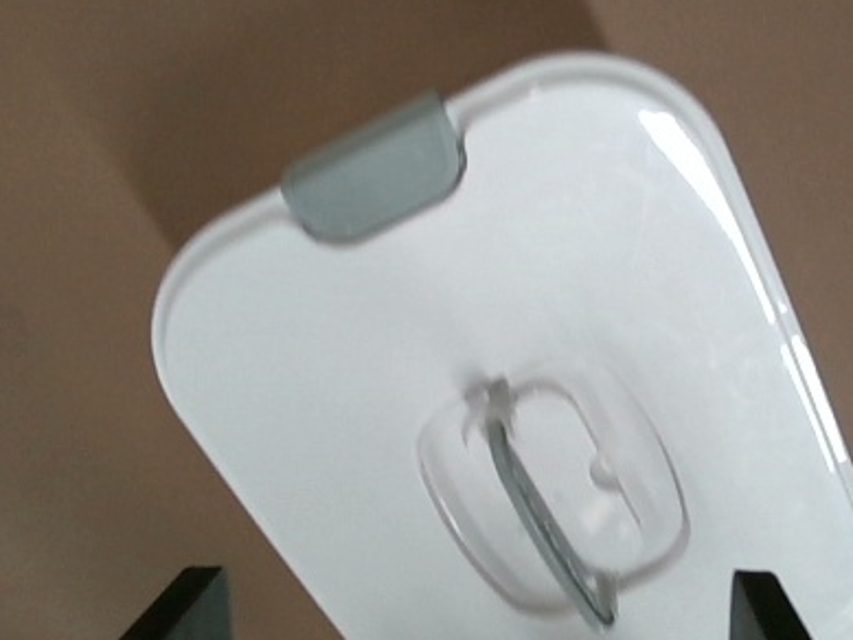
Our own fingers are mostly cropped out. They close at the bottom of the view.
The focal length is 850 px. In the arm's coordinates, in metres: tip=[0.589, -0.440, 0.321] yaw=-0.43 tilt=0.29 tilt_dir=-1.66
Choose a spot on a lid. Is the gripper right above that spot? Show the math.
Lid: pixel (373, 421)
Spot straight below the gripper: (459, 300)
Gap right in the picture: about -0.037 m
Gap up in the picture: about -0.052 m
Picture right, in the arm's axes = (cos(yaw), sin(yaw)) = (cos(-0.43), sin(-0.43)) = (0.909, -0.417)
Picture up, in the arm's axes = (-sin(yaw), cos(yaw)) = (0.417, 0.909)
Move = gap right * picture right + gap up * picture up = -0.037 * (0.909, -0.417) + (-0.052) * (0.417, 0.909) = (-0.055, -0.032) m
New position = tip + move = (0.589, -0.440) + (-0.055, -0.032) = (0.534, -0.472) m
Length of the move = sqrt((-0.055)^2 + (-0.032)^2) = 0.064 m
Lined up (within 0.02 m)? 0.064 >= 0.02, so no
